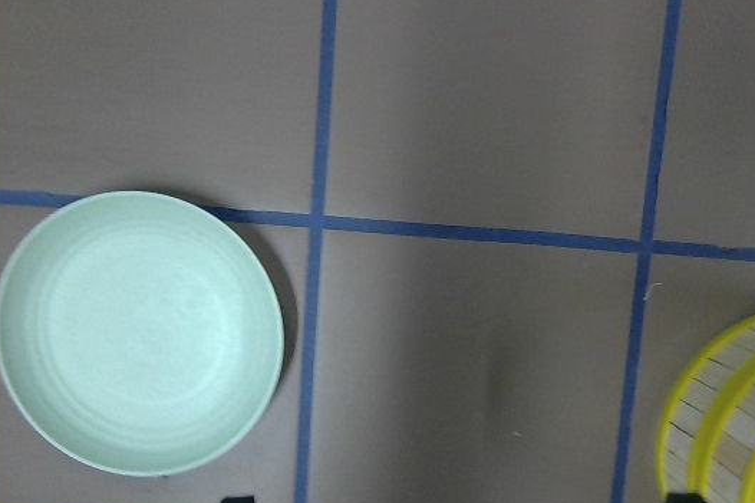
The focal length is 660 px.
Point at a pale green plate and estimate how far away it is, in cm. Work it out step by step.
Location: (137, 319)
Edges: (137, 191), (137, 474)
Apparent size = 474 - 191 = 283 px
True size ≈ 20.3 cm
Distance = focal length · true size / apparent size = 660 · 20.3 / 283 = 47.3 cm
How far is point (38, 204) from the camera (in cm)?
47.9
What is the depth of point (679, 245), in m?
0.492
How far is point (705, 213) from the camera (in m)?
0.491
